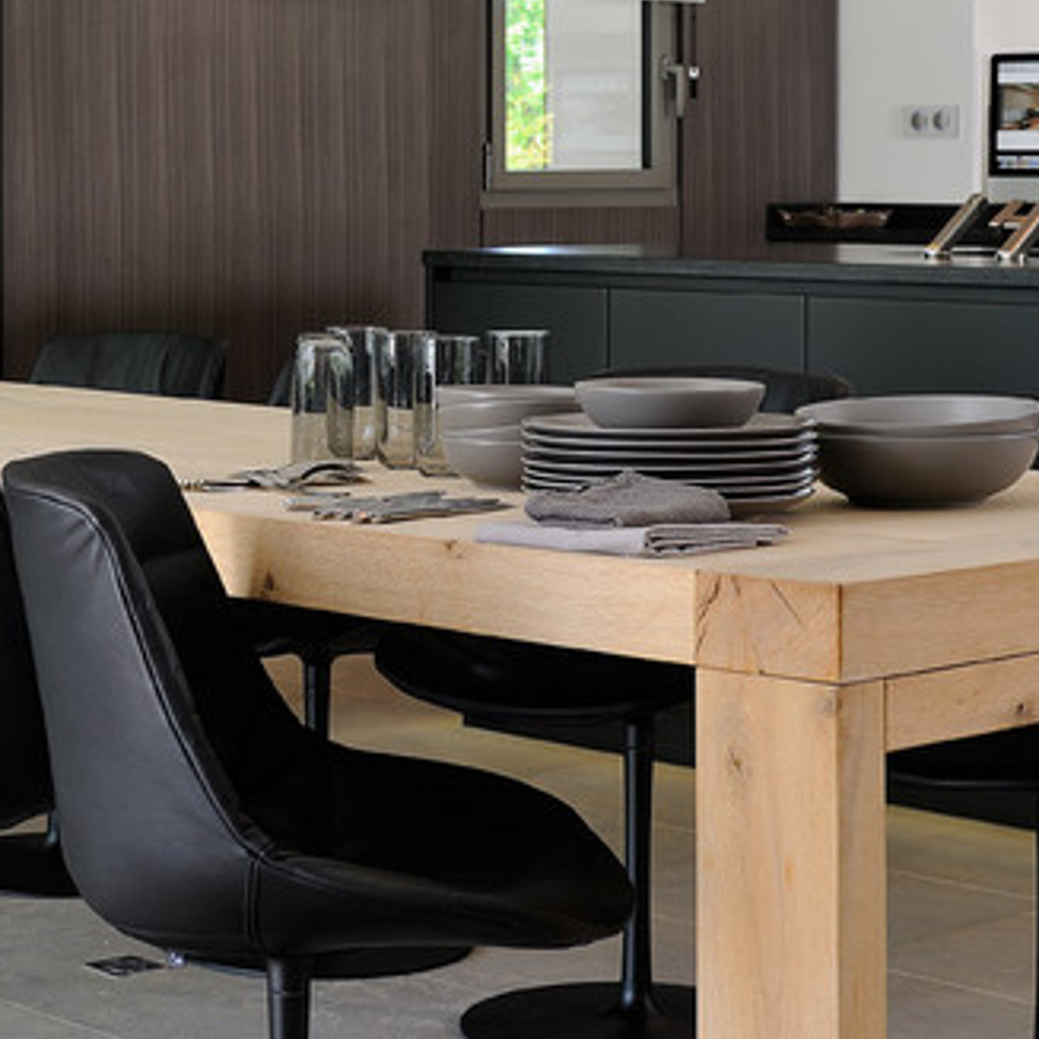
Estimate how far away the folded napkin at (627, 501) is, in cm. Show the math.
Edges: (523, 505), (726, 500)
Real size ≈ 19.2 cm
Size in the image = √((726 − 523)² + (505 − 500)²) = 203 px
Focal length ≈ 3030 px
Distance = focal length × real size / size in the image = 3030 × 19.2 / 203 = 286.6 cm
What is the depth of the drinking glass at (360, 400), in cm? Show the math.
Edges: (354, 324), (379, 457)
Real size ≈ 15.6 cm
Size in the image = √((379 − 354)² + (457 − 324)²) = 135 px
Distance = focal length × real size / size in the image = 3030 × 15.6 / 135 = 350.1 cm
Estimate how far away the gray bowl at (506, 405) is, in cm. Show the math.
Edges: (436, 409), (575, 404)
Real size ≈ 15.4 cm
Size in the image = √((575 − 436)² + (409 − 404)²) = 139 px
Distance = focal length × real size / size in the image = 3030 × 15.4 / 139 = 335.7 cm
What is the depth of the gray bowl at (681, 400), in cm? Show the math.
Edges: (576, 403), (763, 403)
Real size ≈ 18.9 cm
Size in the image = 763 − 576 = 187 px
Distance = focal length × real size / size in the image = 3030 × 18.9 / 187 = 306.2 cm
